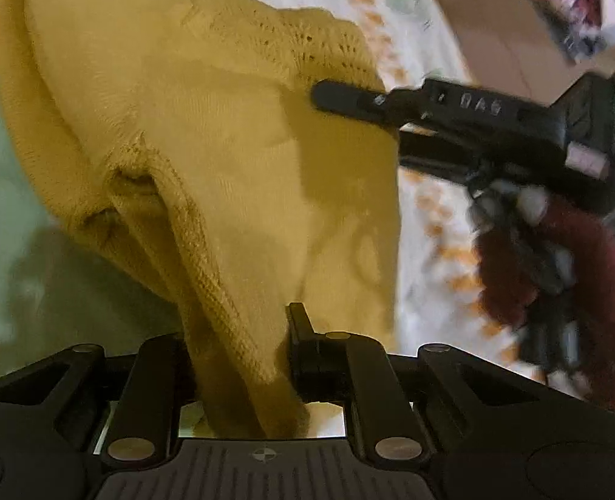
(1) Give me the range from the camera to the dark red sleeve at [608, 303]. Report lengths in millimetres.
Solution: It's roughly 222 millimetres from the lens.
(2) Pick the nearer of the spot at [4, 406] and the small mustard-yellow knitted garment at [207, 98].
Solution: The spot at [4, 406] is closer to the camera.
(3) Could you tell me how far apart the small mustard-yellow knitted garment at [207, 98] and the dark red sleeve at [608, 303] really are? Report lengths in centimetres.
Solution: They're about 24.4 centimetres apart.
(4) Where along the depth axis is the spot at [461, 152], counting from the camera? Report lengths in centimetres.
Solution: 24.7 centimetres or so.
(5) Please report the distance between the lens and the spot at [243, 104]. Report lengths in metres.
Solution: I'd say 0.195 metres.
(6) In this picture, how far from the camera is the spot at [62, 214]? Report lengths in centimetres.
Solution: It's 12.6 centimetres away.
